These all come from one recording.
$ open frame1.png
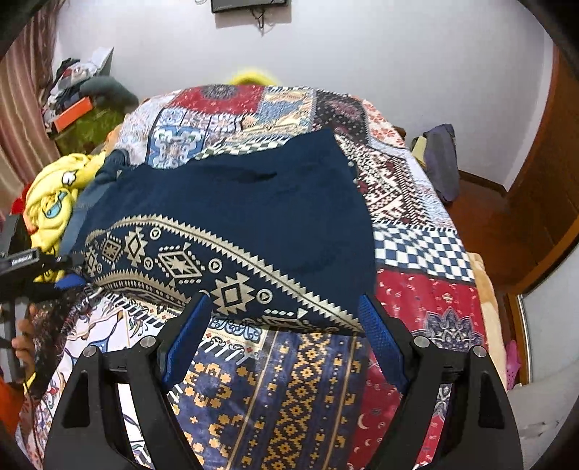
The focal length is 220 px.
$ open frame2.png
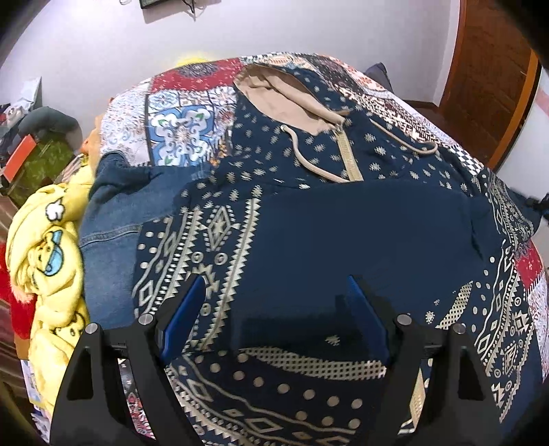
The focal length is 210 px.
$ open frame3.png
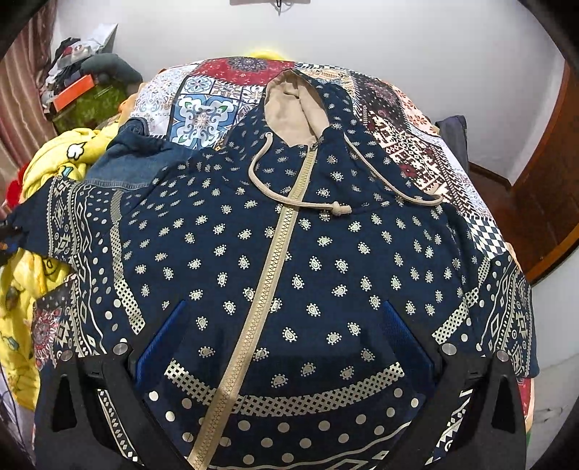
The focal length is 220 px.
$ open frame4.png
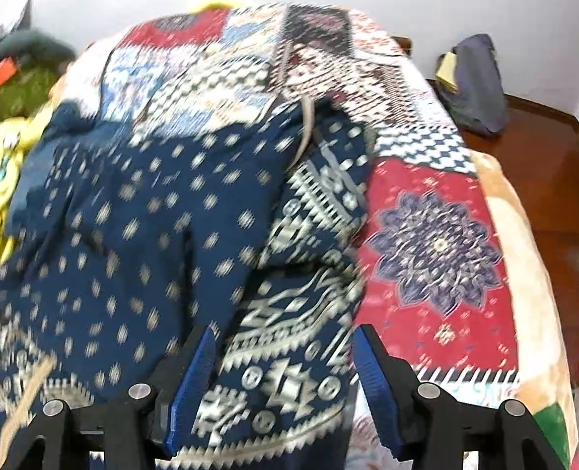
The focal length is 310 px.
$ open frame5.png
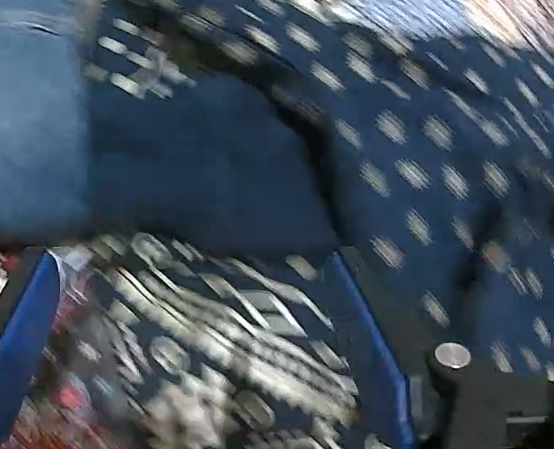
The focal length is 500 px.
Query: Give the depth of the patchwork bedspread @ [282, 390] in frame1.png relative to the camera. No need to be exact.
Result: 150 mm
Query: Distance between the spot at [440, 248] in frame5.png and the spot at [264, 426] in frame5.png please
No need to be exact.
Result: 114 mm
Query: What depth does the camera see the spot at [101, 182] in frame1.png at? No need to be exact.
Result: 351 mm
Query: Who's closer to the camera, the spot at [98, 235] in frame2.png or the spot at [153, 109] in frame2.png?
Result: the spot at [98, 235] in frame2.png
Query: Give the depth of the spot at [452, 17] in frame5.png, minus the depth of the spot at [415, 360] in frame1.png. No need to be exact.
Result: 266 mm
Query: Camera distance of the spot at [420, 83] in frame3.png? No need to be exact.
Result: 848 mm
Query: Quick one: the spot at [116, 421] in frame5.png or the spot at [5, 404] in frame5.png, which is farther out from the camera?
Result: the spot at [116, 421] in frame5.png
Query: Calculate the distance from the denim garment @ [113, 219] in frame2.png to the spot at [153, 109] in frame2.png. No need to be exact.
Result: 220 mm
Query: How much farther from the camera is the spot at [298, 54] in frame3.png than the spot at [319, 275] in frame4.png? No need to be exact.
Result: 668 mm
